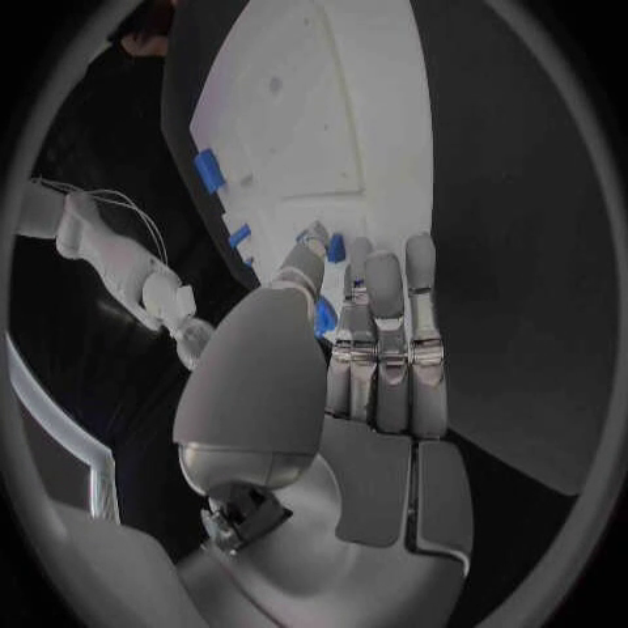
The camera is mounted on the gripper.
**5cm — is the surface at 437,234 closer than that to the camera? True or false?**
False.

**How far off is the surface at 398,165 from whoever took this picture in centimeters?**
The camera is 9cm from the surface at 398,165.

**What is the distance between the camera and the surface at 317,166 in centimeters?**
12cm, roughly.

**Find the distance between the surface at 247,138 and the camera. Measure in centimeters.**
I'd say 14cm.

